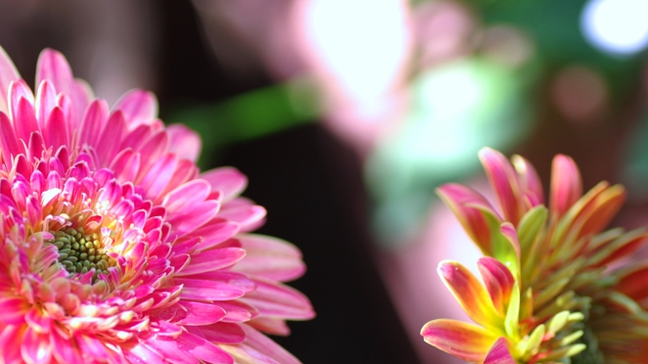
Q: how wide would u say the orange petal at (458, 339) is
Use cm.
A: 0.6 centimeters
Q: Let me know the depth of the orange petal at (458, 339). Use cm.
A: 21.0 centimeters
